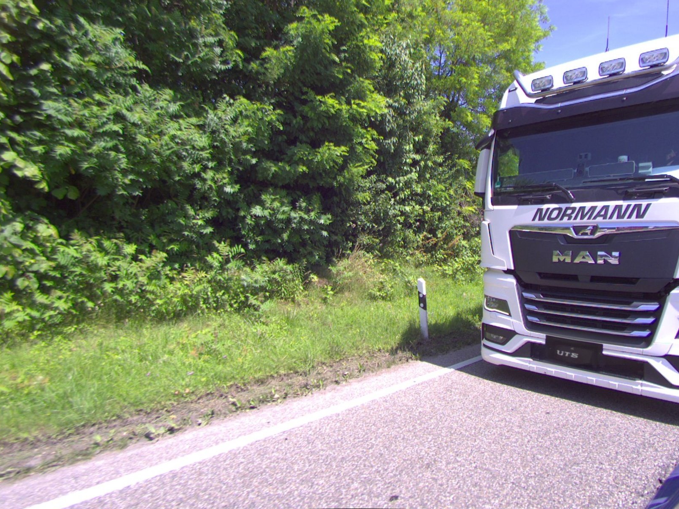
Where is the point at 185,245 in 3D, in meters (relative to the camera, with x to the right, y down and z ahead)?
(-2.68, -0.16, 7.52)

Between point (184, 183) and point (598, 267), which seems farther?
point (184, 183)

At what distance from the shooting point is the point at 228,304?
728 cm

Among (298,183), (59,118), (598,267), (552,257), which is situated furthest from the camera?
(298,183)

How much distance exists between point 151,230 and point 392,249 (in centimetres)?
633

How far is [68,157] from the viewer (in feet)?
18.6

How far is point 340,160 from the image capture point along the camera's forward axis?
805 cm

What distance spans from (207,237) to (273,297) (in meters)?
1.62

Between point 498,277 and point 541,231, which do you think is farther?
point 498,277

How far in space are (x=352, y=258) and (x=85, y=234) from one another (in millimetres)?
5365

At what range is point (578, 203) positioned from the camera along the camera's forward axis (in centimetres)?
425

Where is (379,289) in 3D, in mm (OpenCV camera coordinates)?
(914, 763, 9637)

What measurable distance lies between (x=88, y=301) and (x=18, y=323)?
796 millimetres

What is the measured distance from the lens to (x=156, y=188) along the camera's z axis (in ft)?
25.9

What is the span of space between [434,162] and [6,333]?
10759 mm

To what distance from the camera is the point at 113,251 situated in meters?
6.74

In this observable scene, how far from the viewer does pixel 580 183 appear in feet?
14.1

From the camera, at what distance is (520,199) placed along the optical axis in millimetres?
4742

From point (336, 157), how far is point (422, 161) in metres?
5.28

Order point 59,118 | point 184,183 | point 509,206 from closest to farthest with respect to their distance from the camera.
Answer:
point 509,206
point 59,118
point 184,183

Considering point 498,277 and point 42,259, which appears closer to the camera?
point 498,277

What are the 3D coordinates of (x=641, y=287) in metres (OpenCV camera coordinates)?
(2.82, 0.30, 3.81)

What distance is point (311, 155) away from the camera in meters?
8.00
